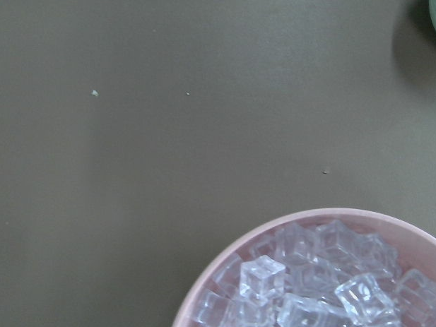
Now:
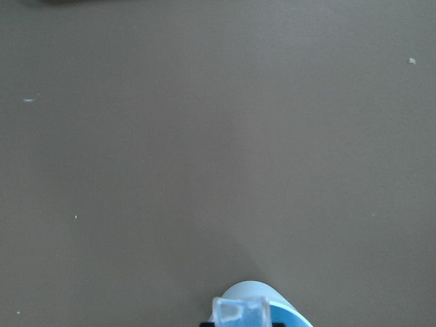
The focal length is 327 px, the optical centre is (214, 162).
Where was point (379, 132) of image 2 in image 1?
[42, 149]
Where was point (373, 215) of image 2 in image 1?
[9, 222]
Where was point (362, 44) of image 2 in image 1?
[56, 66]
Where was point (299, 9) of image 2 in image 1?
[13, 19]
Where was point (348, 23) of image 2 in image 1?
[50, 44]
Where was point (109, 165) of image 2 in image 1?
out of view
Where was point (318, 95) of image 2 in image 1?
[0, 101]
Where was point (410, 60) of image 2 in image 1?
[93, 92]
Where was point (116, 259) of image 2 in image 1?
out of view
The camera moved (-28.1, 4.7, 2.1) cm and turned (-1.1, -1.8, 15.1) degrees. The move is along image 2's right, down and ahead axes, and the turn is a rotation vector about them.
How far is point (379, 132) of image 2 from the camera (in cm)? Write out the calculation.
Same point in image 1: (42, 149)
Lens distortion: small
Without the rotation = (42, 149) rotated by (1.1, 1.8, -15.1) degrees = (57, 186)
Disparity in x = 57 − 379 = -322 px
Pixels from centre = 57 − 214 = -157 px
Depth = (focal length × move right − pixels from centre × move ahead) ÷ disparity = (327 × (-28.1) − (-157) × 2.1) ÷ (-322) = (-9188.7 − (-329.7)) ÷ (-322) = -8859 ÷ (-322) = 27.5 cm
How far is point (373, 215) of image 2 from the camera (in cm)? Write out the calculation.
Same point in image 1: (9, 222)
Lens distortion: small
Without the rotation = (9, 222) rotated by (1.1, 1.8, -15.1) degrees = (45, 263)
Disparity in x = 45 − 373 = -328 px
Pixels from centre = 45 − 214 = -169 px
Depth = (focal length × move right − pixels from centre × move ahead) ÷ disparity = (327 × (-28.1) − (-169) × 2.1) ÷ (-328) = (-9188.7 − (-354.9)) ÷ (-328) = -8833.8 ÷ (-328) = 26.9 cm
